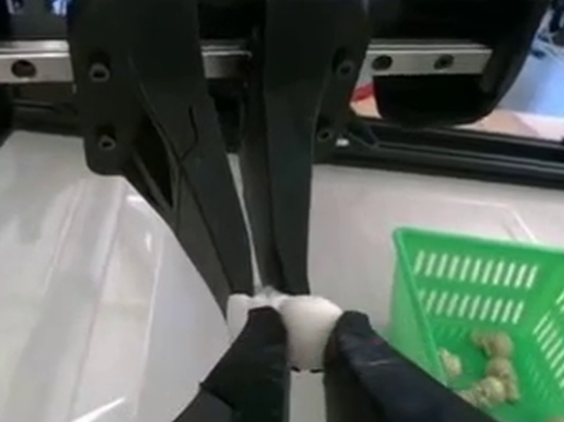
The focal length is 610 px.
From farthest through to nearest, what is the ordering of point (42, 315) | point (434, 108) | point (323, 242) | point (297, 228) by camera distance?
point (323, 242), point (42, 315), point (434, 108), point (297, 228)

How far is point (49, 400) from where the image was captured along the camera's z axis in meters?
0.28

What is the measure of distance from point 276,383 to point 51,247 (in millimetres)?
326

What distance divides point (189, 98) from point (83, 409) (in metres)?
0.19

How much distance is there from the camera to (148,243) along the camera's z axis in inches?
15.38

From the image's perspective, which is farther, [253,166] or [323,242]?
[323,242]

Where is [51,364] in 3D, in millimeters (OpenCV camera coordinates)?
(-113, 75, 295)

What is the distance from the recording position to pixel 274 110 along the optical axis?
0.14m

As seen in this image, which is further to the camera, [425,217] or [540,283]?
[425,217]

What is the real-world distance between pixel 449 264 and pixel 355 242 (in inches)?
3.43

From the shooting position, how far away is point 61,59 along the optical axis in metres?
0.16

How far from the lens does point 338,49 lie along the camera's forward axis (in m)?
0.16

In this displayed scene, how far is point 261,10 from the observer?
6.02 inches

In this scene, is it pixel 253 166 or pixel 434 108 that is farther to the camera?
pixel 434 108

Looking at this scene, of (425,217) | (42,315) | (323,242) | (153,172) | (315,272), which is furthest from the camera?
(425,217)

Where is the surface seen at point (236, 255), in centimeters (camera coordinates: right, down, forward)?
(-1.0, 0.9, 12.9)

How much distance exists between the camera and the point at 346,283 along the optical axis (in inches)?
15.50

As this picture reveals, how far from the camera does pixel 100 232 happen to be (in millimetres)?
392

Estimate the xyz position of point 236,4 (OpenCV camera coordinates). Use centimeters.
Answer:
(-1.2, -5.4, 16.4)

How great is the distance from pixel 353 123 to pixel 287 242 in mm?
442

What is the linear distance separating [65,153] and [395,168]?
27.3cm

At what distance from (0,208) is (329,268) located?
8.58 inches

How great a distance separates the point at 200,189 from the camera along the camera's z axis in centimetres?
13.3
